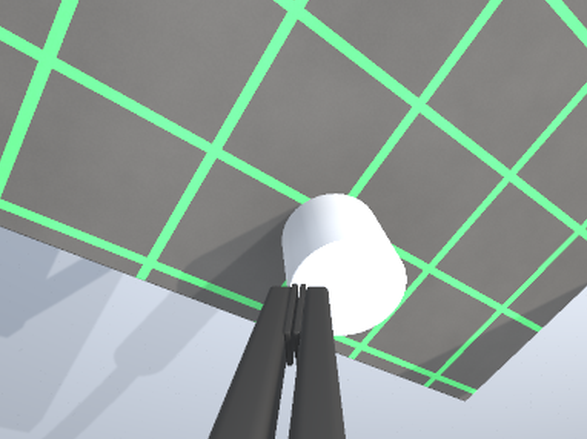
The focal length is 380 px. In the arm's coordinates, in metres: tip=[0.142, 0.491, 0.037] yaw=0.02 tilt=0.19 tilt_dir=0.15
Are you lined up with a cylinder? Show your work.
Cylinder: at (344, 260)
Going straight down, the gripper lands at: (284, 203)
Gap right in the image ≈ 0.018 m
Gap up in the image ≈ -0.005 m
Image right, in the arm's axes = (cos(yaw), sin(yaw)) = (cos(0.02), sin(0.02)) = (1.000, 0.020)
Image up, in the arm's axes = (-sin(yaw), cos(yaw)) = (-0.020, 1.000)
Move = gap right × image right + gap up × image up = 0.018 × (1.000, 0.020) + (-0.005) × (-0.020, 1.000) = (0.018, -0.005) m
Target = tip + move = (0.142, 0.491) + (0.018, -0.005) = (0.160, 0.486) m
Length of the move = √(0.018² + (-0.005)²) = 0.019 m
Lined up (within 0.02 m)? 0.019 < 0.02, so yes
